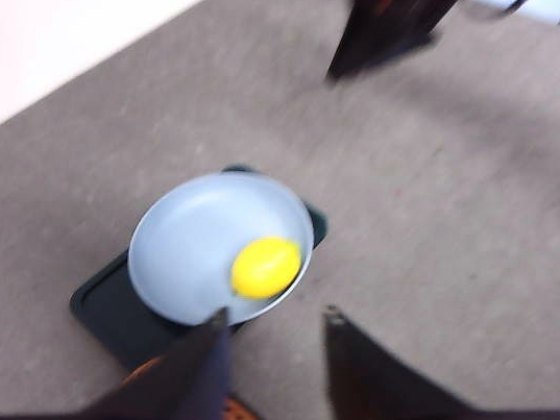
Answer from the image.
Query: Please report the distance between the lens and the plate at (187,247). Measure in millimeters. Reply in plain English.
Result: Estimated at 556 mm.
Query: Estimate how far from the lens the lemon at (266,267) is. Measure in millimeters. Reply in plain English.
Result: Approximately 473 mm.
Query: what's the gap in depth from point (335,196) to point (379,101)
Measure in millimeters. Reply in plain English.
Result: About 109 mm further away.
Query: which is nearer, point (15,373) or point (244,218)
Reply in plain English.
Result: Point (15,373) is nearer.
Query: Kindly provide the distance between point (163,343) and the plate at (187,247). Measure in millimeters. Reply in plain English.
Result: roughly 118 mm
